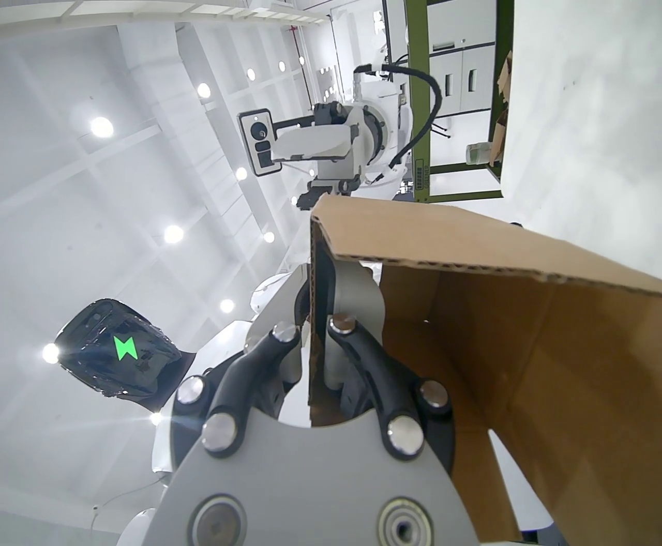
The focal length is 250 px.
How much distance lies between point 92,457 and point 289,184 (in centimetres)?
520.2

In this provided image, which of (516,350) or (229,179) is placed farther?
(229,179)

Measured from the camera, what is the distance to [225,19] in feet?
12.30

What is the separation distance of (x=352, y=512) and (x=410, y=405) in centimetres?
2.8

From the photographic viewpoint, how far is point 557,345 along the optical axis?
0.12 m

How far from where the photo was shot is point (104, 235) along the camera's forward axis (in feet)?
9.26

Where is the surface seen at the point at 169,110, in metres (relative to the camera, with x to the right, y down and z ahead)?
(-2.223, -2.083, 3.358)

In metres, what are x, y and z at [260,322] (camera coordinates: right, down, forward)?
(-0.026, 0.026, 0.098)

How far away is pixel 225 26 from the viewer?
394.0 centimetres

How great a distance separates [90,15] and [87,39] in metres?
0.46

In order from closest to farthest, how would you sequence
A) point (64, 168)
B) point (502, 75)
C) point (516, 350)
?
point (516, 350) < point (502, 75) < point (64, 168)

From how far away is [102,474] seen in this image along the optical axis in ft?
8.18

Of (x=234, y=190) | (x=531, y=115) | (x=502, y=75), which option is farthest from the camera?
(x=234, y=190)

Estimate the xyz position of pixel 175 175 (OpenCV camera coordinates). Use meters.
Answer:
(-2.259, -1.248, 3.615)

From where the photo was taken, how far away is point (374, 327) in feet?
0.32

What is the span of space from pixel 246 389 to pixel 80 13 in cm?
426.6

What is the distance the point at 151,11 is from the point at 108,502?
610.3 centimetres

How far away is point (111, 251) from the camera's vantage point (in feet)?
9.44

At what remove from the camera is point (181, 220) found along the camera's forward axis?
3648mm

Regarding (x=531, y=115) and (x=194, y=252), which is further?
(x=194, y=252)

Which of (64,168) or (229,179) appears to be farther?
(229,179)

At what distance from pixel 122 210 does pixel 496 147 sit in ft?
12.63

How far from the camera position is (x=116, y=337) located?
45.4 cm
